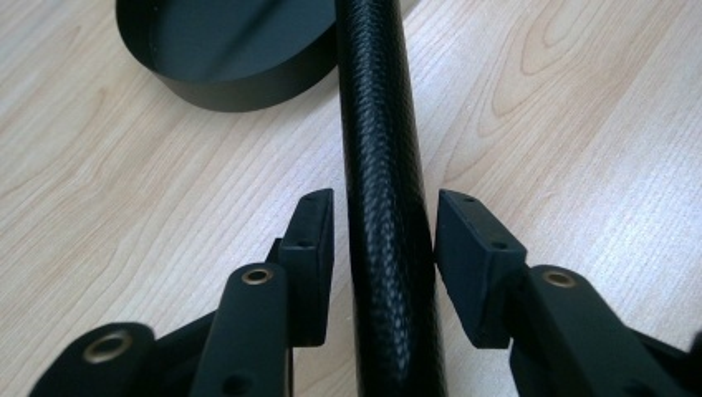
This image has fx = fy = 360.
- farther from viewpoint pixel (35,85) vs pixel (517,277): pixel (35,85)
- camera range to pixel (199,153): 214 millimeters
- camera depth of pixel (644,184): 169 millimeters
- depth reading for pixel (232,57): 232 millimeters
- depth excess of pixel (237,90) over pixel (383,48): 81 millimeters
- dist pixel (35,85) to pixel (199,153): 149 millimeters
